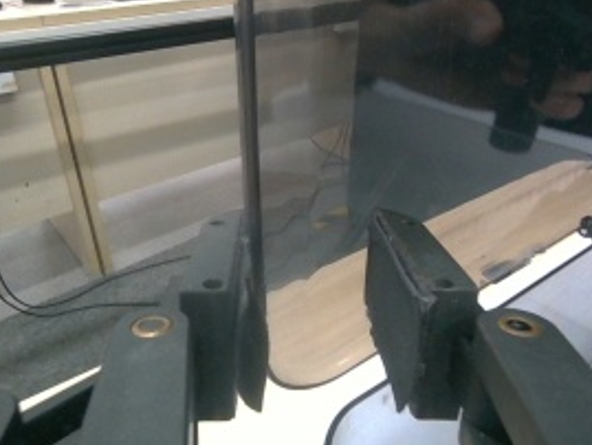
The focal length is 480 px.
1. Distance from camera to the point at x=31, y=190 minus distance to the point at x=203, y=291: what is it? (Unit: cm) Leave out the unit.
107.9
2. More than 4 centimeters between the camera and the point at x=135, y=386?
Yes
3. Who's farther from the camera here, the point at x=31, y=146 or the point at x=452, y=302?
point at x=31, y=146
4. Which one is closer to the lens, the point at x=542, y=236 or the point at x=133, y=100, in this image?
point at x=542, y=236
